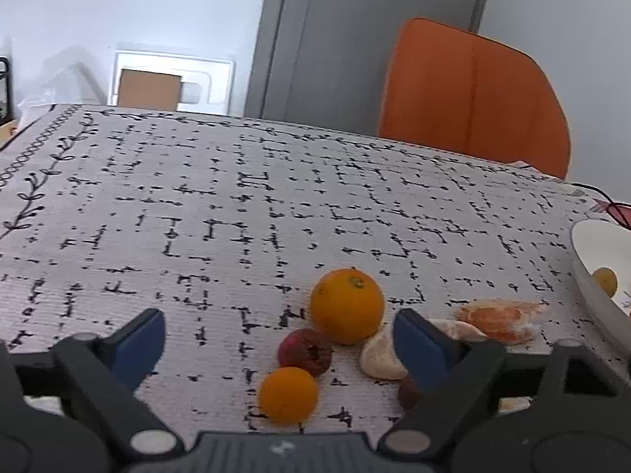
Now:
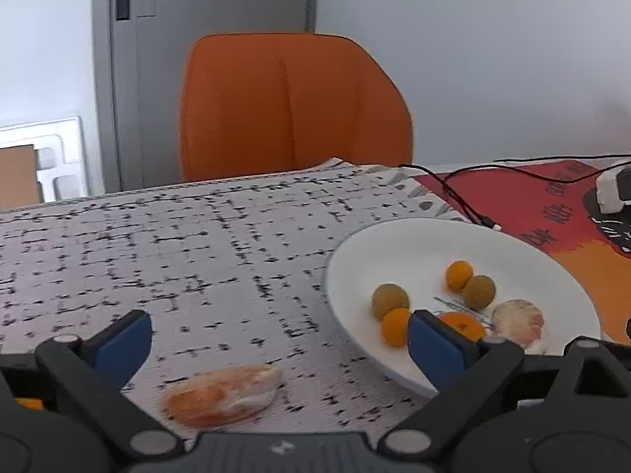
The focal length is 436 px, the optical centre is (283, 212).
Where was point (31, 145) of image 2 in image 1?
[178, 76]
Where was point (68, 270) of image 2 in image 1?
[325, 184]
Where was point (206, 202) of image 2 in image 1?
[433, 164]
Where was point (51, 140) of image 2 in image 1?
[200, 76]
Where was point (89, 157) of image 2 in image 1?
[233, 103]
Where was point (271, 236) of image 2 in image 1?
[498, 207]
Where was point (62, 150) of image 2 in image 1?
[208, 89]
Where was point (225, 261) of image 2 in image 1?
[468, 216]
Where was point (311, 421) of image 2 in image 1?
hidden
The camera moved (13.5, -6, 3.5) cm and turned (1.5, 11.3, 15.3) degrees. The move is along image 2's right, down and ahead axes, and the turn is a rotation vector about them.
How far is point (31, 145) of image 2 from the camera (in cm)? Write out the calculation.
Same point in image 1: (178, 76)
Lens distortion: too large to triangulate
Depth by eye ≈ 137.5 cm
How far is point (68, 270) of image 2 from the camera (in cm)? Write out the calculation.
Same point in image 1: (325, 184)
Lens distortion: too large to triangulate
Depth by eye ≈ 32.2 cm
